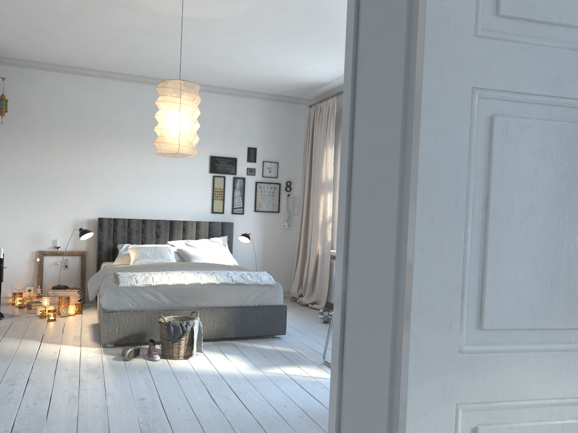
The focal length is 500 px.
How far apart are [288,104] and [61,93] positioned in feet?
9.54

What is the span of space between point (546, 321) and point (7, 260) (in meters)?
6.03

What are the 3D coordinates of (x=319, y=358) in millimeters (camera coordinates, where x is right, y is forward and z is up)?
(251, 4154, -1102)

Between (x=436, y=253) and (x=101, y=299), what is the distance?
370cm

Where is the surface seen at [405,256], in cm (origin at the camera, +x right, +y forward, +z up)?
(27, 116, -7)

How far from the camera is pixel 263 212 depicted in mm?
6938

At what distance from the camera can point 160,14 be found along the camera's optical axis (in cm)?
420

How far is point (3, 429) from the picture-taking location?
2.60 m

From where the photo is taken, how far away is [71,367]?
3652mm

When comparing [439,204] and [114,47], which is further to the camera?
[114,47]

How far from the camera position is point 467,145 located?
112cm

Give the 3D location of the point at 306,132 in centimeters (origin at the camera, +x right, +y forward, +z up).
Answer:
(24, 682, 127)

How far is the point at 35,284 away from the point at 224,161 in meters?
2.76

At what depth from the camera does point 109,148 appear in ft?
20.3

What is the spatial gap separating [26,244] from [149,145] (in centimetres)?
187

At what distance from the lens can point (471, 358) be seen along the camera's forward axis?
1.14 m

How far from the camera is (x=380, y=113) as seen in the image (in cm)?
125

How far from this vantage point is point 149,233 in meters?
6.23

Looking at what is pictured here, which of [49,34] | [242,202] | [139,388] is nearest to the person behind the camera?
[139,388]

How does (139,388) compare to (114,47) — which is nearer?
(139,388)

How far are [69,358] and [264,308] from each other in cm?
169

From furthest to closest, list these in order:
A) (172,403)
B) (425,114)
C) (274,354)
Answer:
(274,354)
(172,403)
(425,114)
